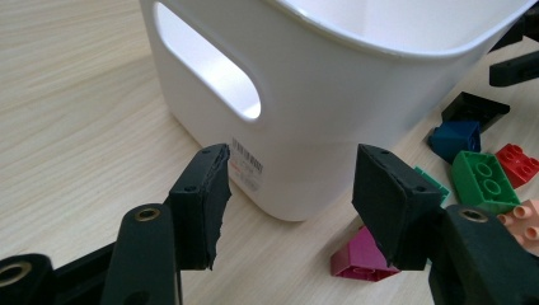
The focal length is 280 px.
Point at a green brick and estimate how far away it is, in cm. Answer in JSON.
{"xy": [486, 192], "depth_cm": 21.2}
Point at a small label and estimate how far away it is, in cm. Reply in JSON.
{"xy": [245, 167], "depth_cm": 16.0}
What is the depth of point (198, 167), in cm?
8.7
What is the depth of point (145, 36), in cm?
29.4
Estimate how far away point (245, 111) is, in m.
0.244
